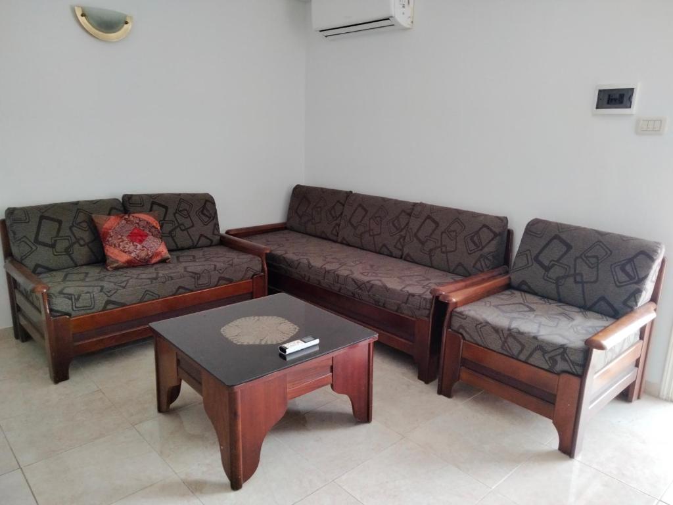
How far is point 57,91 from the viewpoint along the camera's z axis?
3.00 metres

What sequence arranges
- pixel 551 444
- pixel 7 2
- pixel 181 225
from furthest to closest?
pixel 181 225
pixel 7 2
pixel 551 444

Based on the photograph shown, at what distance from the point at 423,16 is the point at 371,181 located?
1.20 meters

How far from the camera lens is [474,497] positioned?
183cm

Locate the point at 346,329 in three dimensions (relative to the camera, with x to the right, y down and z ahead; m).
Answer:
(0.05, 0.35, 2.21)

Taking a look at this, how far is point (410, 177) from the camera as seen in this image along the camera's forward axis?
3543mm

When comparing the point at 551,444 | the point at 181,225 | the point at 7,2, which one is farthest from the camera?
the point at 181,225

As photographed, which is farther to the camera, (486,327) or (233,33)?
(233,33)

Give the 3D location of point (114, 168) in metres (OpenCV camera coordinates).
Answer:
(-1.51, -0.57, 3.31)

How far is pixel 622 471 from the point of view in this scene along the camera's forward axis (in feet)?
6.55

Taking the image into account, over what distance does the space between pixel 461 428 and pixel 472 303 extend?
2.02 feet

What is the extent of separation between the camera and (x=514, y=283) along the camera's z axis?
107 inches

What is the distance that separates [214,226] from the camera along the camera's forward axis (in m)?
3.63

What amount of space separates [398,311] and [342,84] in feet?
6.71

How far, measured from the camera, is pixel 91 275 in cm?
280

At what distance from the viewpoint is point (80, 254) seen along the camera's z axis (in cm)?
299

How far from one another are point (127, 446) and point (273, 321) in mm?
798

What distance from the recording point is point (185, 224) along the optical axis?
3469 millimetres

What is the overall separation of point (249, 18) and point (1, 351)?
2866mm

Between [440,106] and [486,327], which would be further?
[440,106]

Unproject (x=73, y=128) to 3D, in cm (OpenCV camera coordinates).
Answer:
(-166, -79, 310)

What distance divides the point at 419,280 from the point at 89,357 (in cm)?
198

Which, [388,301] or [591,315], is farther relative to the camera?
[388,301]
